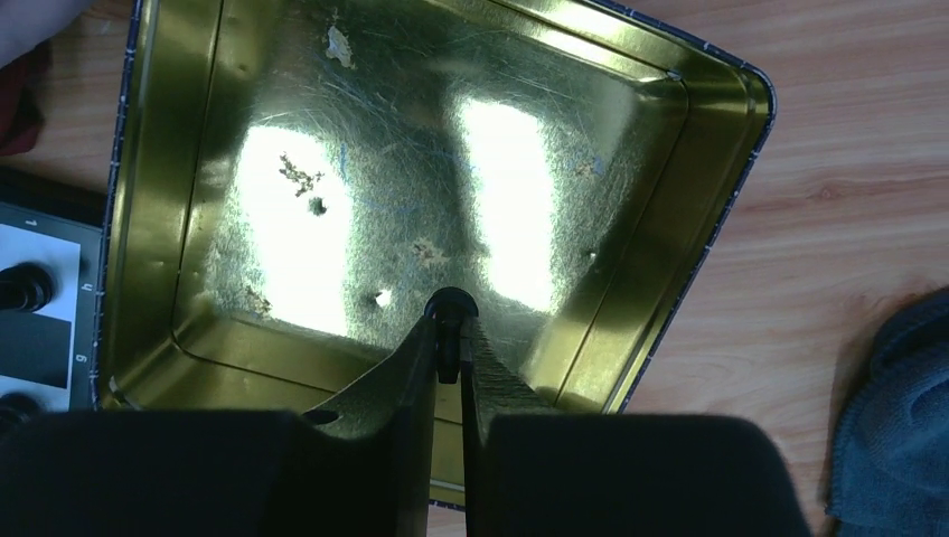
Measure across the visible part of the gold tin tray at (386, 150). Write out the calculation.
Physical size ~ 17.7 cm
Opposite edges: (114, 204), (728, 206)
Size in the image = sqrt((728 - 114)**2 + (206 - 204)**2) = 614 px
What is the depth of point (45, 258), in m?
0.174
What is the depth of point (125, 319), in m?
0.158
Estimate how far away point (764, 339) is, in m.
0.220
